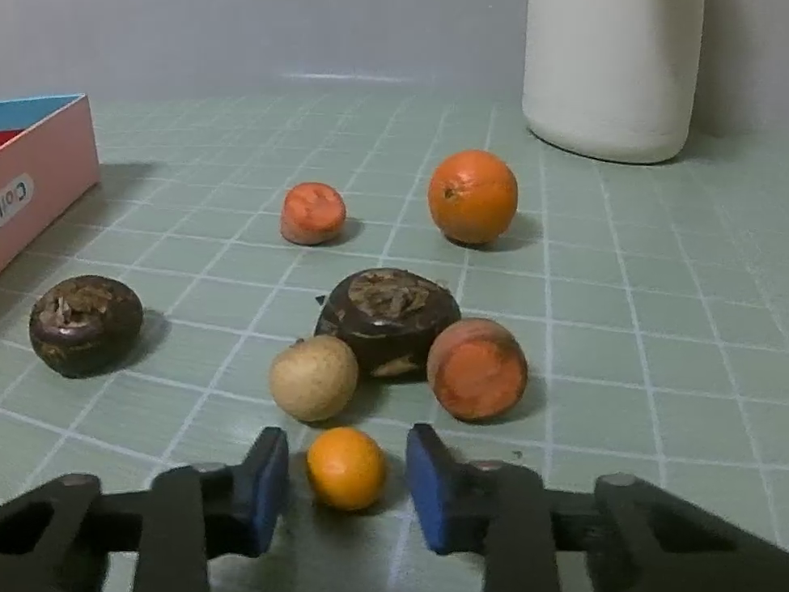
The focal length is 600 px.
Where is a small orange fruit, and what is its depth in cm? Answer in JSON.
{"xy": [345, 466], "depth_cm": 14.9}
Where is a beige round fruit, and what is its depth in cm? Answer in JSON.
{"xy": [315, 377], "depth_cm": 17.3}
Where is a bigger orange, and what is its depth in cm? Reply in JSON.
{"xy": [472, 195], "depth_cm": 25.6}
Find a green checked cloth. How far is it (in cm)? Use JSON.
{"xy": [727, 357], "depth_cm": 20.2}
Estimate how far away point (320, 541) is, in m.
0.147
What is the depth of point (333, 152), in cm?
39.0
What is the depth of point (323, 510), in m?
0.155
